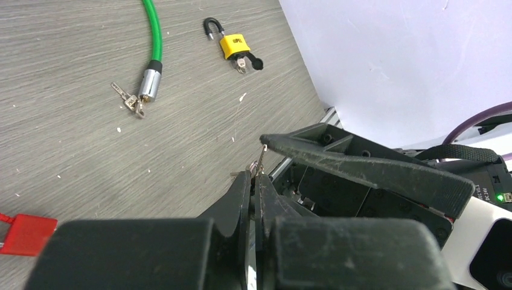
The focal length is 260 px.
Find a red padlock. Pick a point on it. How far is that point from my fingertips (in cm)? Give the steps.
Where the fingertips would meet: pixel (250, 177), depth: about 14.9 cm
Red padlock: pixel (32, 229), depth: about 22.9 cm
Forward = object depth - fingertip depth = 22.9 - 14.9 = 8.0 cm
Right of the fingertips: about -19.5 cm
Down from the fingertips: about 5.6 cm
Straight-line distance = sqrt(forward^2 + right^2 + down^2) = sqrt(8.0^2 + (-19.5)^2 + 5.6^2) = 21.8 cm
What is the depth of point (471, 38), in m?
0.530
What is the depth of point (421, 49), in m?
0.583
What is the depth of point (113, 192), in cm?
30.0
